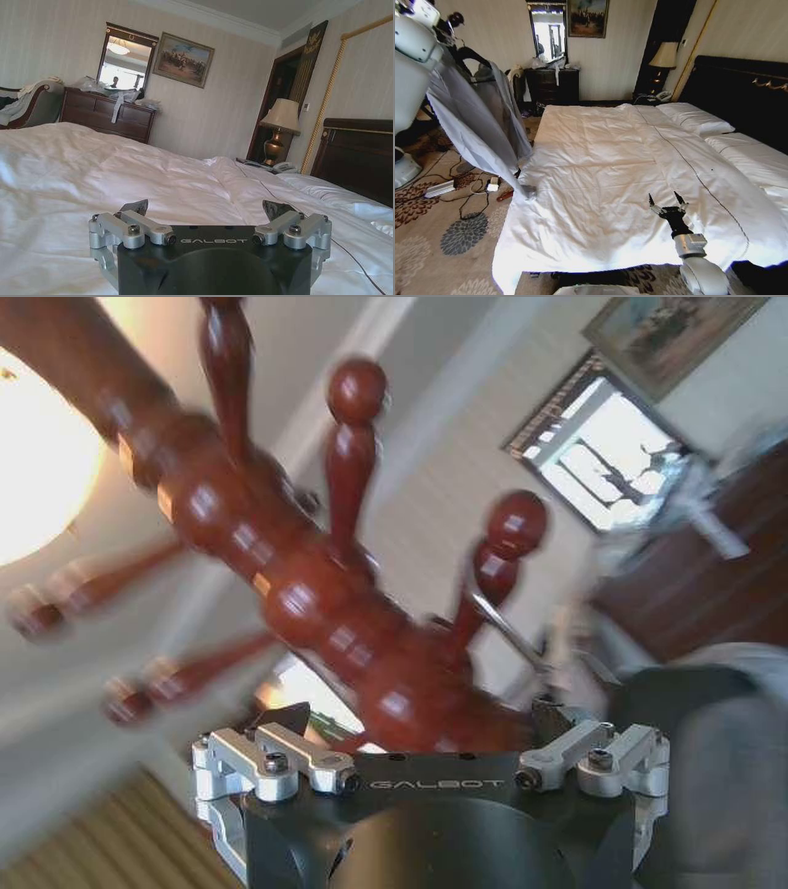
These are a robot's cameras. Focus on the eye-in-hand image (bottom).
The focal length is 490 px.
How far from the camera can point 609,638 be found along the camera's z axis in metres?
3.18

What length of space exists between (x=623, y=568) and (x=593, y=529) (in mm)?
470

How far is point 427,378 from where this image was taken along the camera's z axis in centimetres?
309.9

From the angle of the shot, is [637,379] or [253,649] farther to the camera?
[637,379]

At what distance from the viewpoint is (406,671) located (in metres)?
0.29

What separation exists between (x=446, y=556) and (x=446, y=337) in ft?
4.68

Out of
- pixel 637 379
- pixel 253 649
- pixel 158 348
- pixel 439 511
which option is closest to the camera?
pixel 253 649

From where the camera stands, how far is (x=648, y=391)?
9.209ft

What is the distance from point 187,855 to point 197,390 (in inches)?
125.17

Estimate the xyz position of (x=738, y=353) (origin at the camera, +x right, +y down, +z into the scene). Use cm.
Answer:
(185.5, -133.5, 261.4)

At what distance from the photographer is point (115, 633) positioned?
2769 millimetres

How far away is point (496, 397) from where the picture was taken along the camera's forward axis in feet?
10.33

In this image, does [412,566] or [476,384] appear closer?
[476,384]

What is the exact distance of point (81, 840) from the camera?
3270 mm

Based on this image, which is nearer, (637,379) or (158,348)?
(158,348)

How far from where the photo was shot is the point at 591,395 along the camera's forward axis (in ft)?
9.51

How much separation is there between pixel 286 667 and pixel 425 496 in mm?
2241

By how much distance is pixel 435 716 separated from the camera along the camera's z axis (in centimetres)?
28.6

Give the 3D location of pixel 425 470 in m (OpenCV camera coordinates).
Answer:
(0.206, -0.917, 3.456)

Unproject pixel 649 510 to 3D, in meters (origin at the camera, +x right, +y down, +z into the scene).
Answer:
(1.392, -0.492, 2.654)

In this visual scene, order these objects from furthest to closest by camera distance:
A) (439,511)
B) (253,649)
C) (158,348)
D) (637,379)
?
(439,511), (637,379), (158,348), (253,649)

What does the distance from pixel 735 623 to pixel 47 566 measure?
3201 mm

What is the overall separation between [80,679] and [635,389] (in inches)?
144.31
